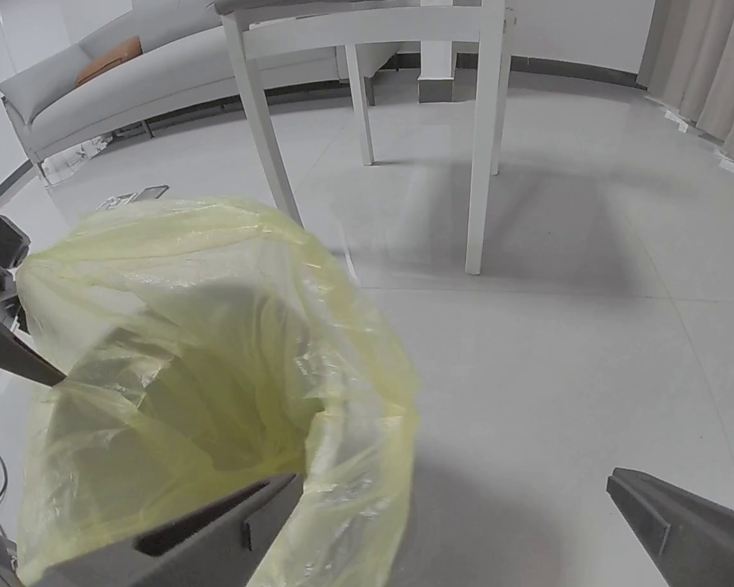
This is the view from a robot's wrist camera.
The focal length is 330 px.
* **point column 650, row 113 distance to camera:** 1.08 meters
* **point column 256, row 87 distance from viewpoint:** 0.44 meters
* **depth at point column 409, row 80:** 1.54 meters
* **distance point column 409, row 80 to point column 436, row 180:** 1.13 meters
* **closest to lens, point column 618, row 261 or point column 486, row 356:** point column 486, row 356
